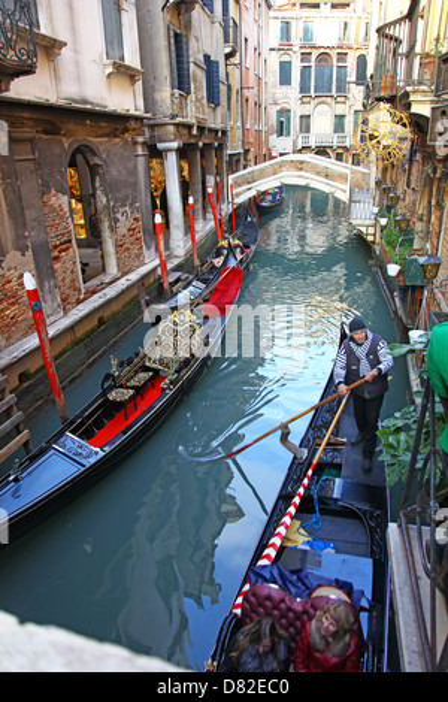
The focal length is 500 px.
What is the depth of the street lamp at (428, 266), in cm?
460.2
